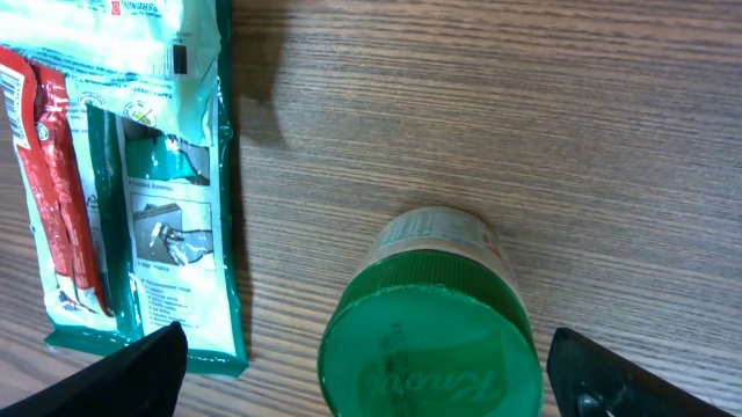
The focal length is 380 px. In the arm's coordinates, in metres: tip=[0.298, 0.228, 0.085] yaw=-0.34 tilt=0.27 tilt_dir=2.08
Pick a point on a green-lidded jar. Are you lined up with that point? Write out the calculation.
Green-lidded jar: at (429, 351)
Spot straight below the gripper: (375, 321)
Gap right in the picture ≈ 0.016 m
Gap up in the picture ≈ -0.007 m
Picture right, in the arm's axes = (cos(yaw), sin(yaw)) = (cos(-0.34), sin(-0.34)) = (0.943, -0.333)
Picture up, in the arm's axes = (-sin(yaw), cos(yaw)) = (0.333, 0.943)
Move = gap right · picture right + gap up · picture up = 0.016 · (0.943, -0.333) + (-0.007) · (0.333, 0.943) = (0.013, -0.012) m
Target = tip + move = (0.298, 0.228) + (0.013, -0.012) = (0.311, 0.216) m
Length of the move = √(0.013² + (-0.012)²) = 0.018 m
Lined up (within 0.02 m)? 0.018 < 0.02, so yes
